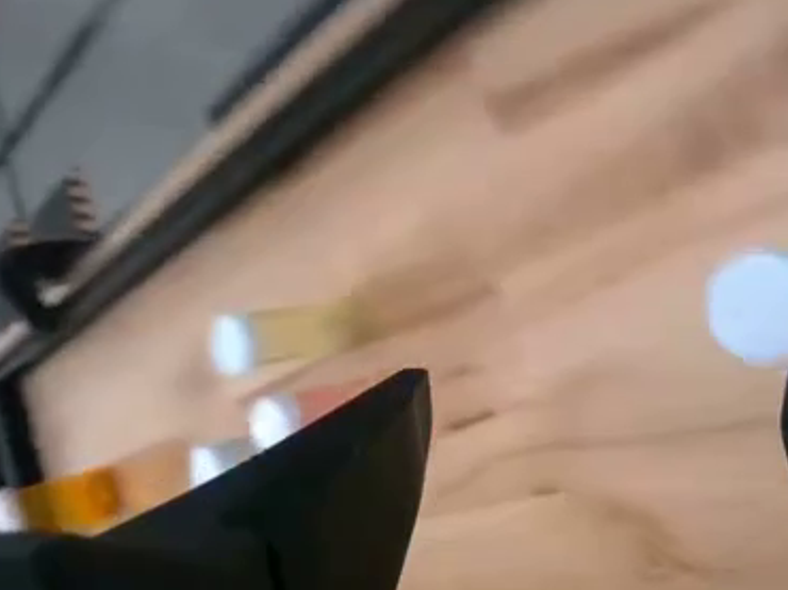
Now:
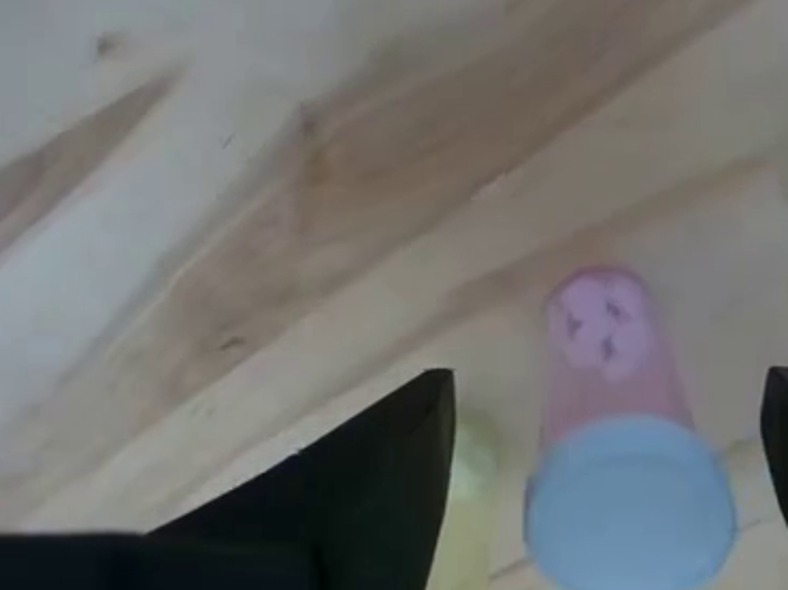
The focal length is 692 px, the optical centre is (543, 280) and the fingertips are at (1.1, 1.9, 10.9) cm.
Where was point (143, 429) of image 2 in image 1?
[631, 213]
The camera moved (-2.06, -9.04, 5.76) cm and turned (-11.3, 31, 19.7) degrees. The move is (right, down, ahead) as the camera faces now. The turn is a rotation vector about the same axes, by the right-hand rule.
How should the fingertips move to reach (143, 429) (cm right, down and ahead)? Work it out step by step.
In image 1: (631, 213)
Lens distortion: small
With the camera's turn undone = (631, 213) rotated by (11.3, -31, -19.7) degrees = (180, 98)
Parallax in y = 98 − 429 = -331 px
Pixels from centre = 98 − 280 = -182 px
Depth = (focal length × move down − pixels from centre × move ahead) / parallax = (692 × (-9.04) − (-182) × 5.76) / (-331) = (-6255.68 − (-1048.32)) / (-331) = -5207.36 / (-331) = 15.7 cm
Right of the camera = (x − centre x) × depth / focal length = (143 − 543) × 15.7 / 692 = -9.1 cm
Down from the camera = (y − centre y) × depth / focal length = (429 − 280) × 15.7 / 692 = 3.4 cm
From the fingertips = (right, down, depth) − fingertips = (-9.1, 3.4, 15.7) − (1.1, 1.9, 10.9) = (-10.2, 1.5, 4.8) cm
Would the fingertips close on that exact spot? no
